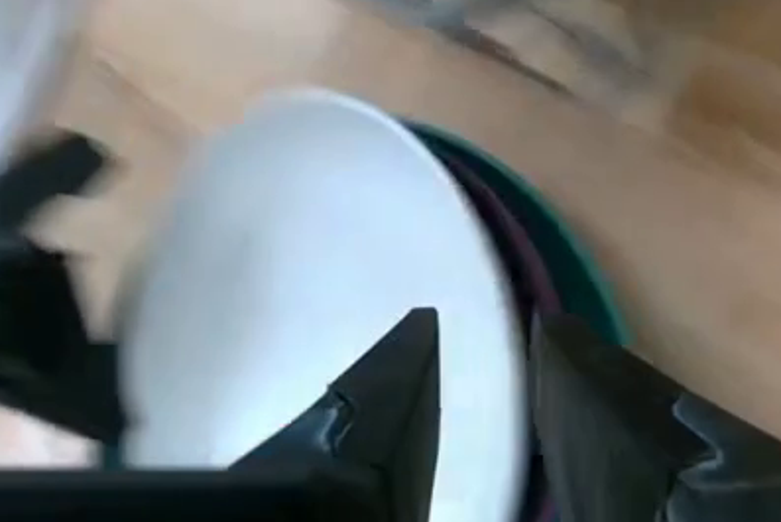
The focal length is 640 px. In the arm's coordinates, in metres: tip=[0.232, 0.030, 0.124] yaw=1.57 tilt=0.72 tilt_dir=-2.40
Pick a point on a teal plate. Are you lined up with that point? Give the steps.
Teal plate: at (583, 288)
Going straight down, the gripper lands at: (660, 334)
Offset right in the image ≈ -0.017 m
Offset up in the image ≈ 0.015 m
Image right, in the arm's axes = (cos(yaw), sin(yaw)) = (cos(1.57), sin(1.57)) = (0.001, 1.000)
Image up, in the arm's axes = (-sin(yaw), cos(yaw)) = (-1.000, 0.001)
Move = offset right * image right + offset up * image up = -0.017 * (0.001, 1.000) + 0.015 * (-1.000, 0.001) = (-0.015, -0.017) m
Goal = tip + move = (0.232, 0.030) + (-0.015, -0.017) = (0.217, 0.013) m
Length of the move = sqrt((-0.015)^2 + (-0.017)^2) = 0.023 m
Lined up (within 0.02 m)? 0.023 >= 0.02, so no
